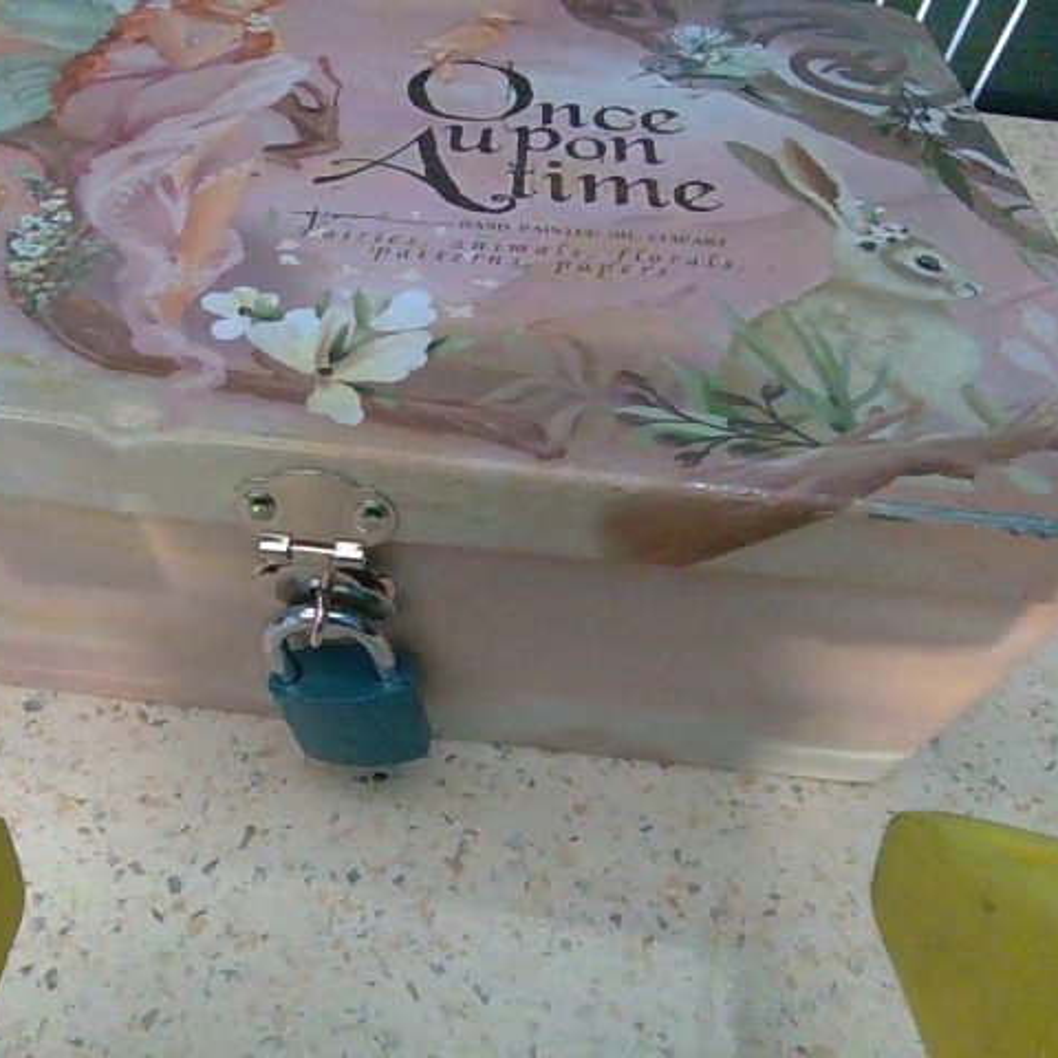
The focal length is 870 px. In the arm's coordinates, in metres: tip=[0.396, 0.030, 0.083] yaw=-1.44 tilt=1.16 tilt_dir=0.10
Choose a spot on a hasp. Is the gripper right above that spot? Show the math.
Hasp: at (314, 527)
Going straight down, the gripper lands at: (415, 1008)
Gap right in the picture ≈ -0.018 m
Gap up in the picture ≈ 0.047 m
Picture right, in the arm's axes = (cos(yaw), sin(yaw)) = (cos(-1.44), sin(-1.44)) = (0.130, -0.991)
Picture up, in the arm's axes = (-sin(yaw), cos(yaw)) = (0.991, 0.130)
Move = gap right × picture right + gap up × picture up = -0.018 × (0.130, -0.991) + 0.047 × (0.991, 0.130) = (0.044, 0.024) m
Goal = tip + move = (0.396, 0.030) + (0.044, 0.024) = (0.440, 0.054) m
Distance to move = √(0.044² + 0.024²) = 0.050 m
Lined up (within 0.02 m)? 0.050 ≥ 0.02, so no
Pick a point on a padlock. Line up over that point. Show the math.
Padlock: at (351, 706)
Going straight down, the gripper lands at: (415, 1008)
Gap right in the picture ≈ -0.013 m
Gap up in the picture ≈ 0.039 m
Picture right, in the arm's axes = (cos(yaw), sin(yaw)) = (cos(-1.44), sin(-1.44)) = (0.130, -0.991)
Picture up, in the arm's axes = (-sin(yaw), cos(yaw)) = (0.991, 0.130)
Move = gap right × picture right + gap up × picture up = -0.013 × (0.130, -0.991) + 0.039 × (0.991, 0.130) = (0.037, 0.018) m
Goal = tip + move = (0.396, 0.030) + (0.037, 0.018) = (0.433, 0.048) m
Distance to move = √(0.037² + 0.018²) = 0.041 m
Already lined up (within 0.02 m)? 0.041 ≥ 0.02, so no
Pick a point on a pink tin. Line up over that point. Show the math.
Pink tin: at (649, 598)
Going straight down, the gripper lands at: (415, 1008)
Gap right in the picture ≈ 0.032 m
Gap up in the picture ≈ 0.044 m
Picture right, in the arm's axes = (cos(yaw), sin(yaw)) = (cos(-1.44), sin(-1.44)) = (0.130, -0.991)
Picture up, in the arm's axes = (-sin(yaw), cos(yaw)) = (0.991, 0.130)
Move = gap right × picture right + gap up × picture up = 0.032 × (0.130, -0.991) + 0.044 × (0.991, 0.130) = (0.048, -0.026) m
Goal = tip + move = (0.396, 0.030) + (0.048, -0.026) = (0.444, 0.004) m
Distance to move = √(0.048² + (-0.026)²) = 0.055 m
Already lined up (within 0.02 m)? 0.055 ≥ 0.02, so no
